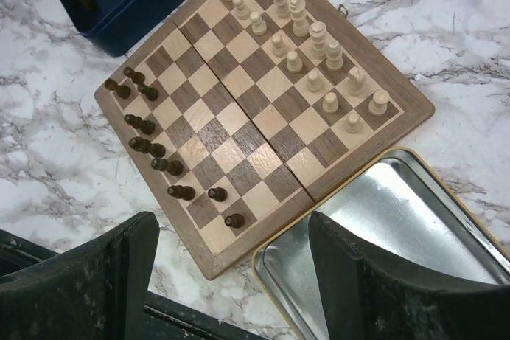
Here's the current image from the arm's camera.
**Question:** Would the blue box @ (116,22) remain out ahead of the end effector after it moves 10 cm forward?
**Answer:** yes

**Question:** Given the gripper's current pointing direction, how far ahead of the fingertips is the board @ (253,136) (cm)? Use a full sentence.
**Answer:** The forward offset of the board @ (253,136) from the gripper's fingertips along the tool axis is 18 cm.

**Question:** What's the lateral misalignment of the blue box relative to the jaws (cm)? Use a full sentence.
**Answer:** The lateral shift required before the jaws line up with the blue box is 15 cm left.

**Question:** Left or right: where is the board @ (253,136) relative to the jaws? Use a full sentence.
**Answer:** The board @ (253,136) is positioned to the gripper's right.

